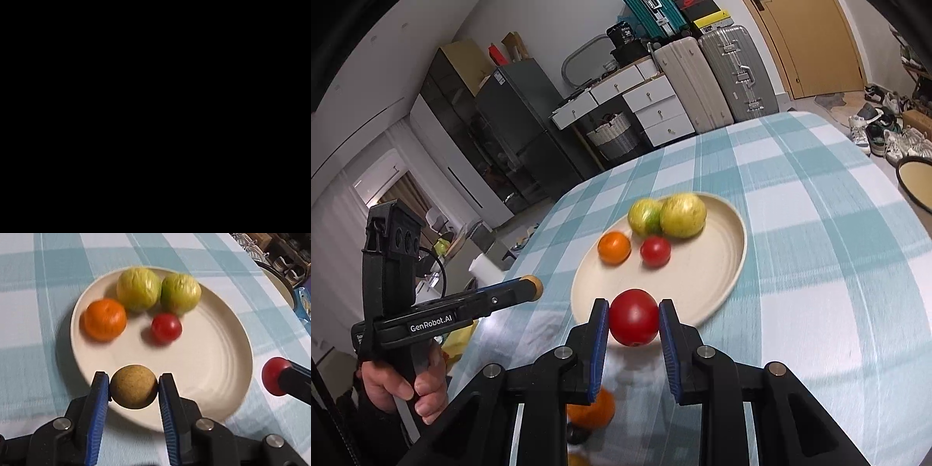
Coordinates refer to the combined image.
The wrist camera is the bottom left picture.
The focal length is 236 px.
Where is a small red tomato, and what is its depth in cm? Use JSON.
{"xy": [166, 328], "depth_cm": 23.2}
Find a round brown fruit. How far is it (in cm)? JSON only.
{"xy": [133, 390], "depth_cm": 11.6}
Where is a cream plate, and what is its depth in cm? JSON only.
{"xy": [216, 369], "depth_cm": 24.4}
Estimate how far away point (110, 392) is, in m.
0.12
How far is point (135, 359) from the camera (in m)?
0.23
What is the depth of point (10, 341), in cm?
20.8
